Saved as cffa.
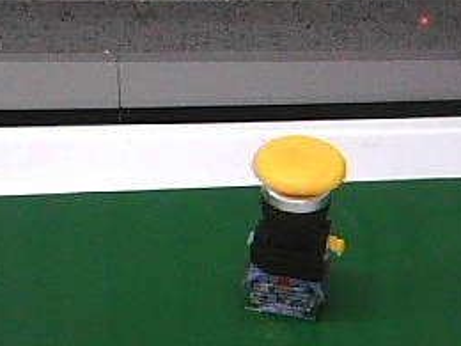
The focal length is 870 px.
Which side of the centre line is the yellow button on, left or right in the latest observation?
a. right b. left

a

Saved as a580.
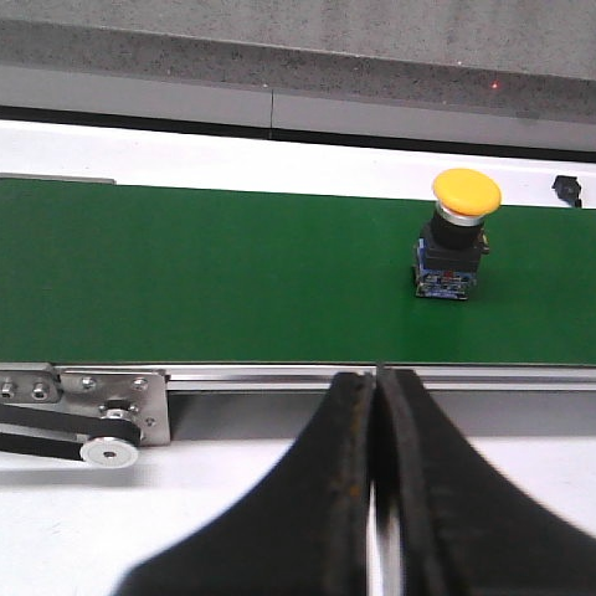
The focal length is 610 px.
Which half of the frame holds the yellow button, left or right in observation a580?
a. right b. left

a

